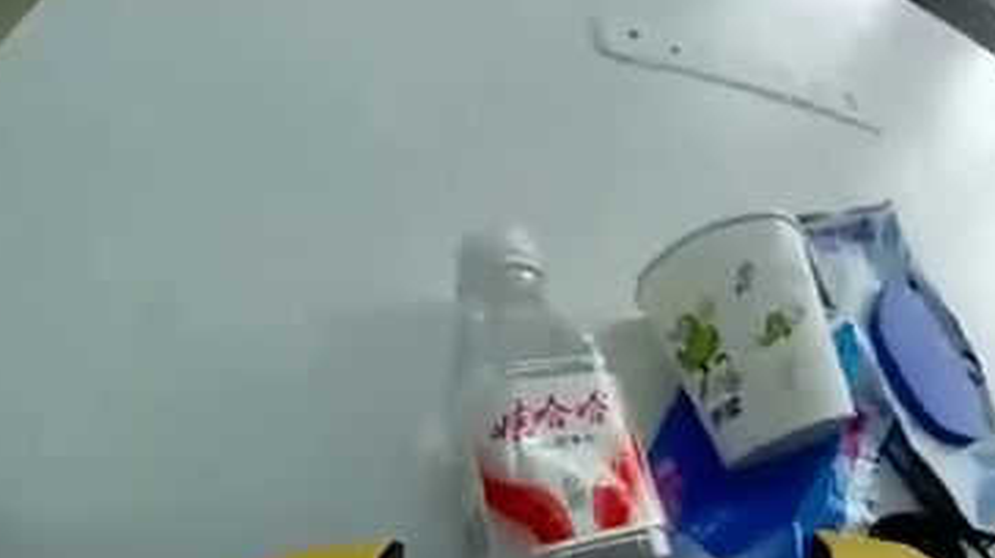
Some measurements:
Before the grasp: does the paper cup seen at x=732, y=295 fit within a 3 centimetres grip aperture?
no
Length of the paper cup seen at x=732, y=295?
about 8.5 centimetres
